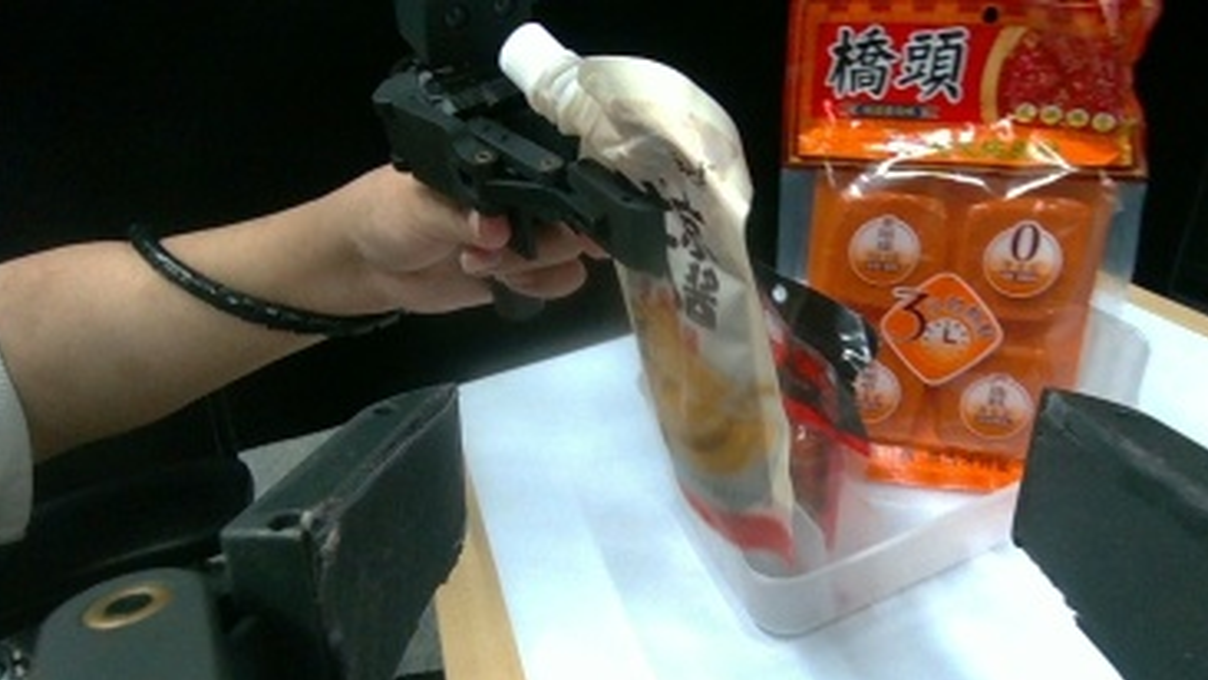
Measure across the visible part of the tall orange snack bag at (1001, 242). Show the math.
Actual size: about 15.2 cm
Edge pixels: (808, 236), (1115, 246)
Apparent size = sqrt((1115 - 808)^2 + (246 - 236)^2) = 307 px
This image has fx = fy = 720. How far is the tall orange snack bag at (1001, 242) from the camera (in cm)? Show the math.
Distance from the camera = focal length * actual size / apparent size = 720 * 15.2 / 307 = 35.6 cm
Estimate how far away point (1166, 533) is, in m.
0.070
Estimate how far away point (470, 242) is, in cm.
27.7
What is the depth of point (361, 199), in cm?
30.8
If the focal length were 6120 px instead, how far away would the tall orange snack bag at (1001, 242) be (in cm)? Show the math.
Distance from the camera = focal length * actual size / apparent size = 6120 * 15.2 / 307 = 303.0 cm
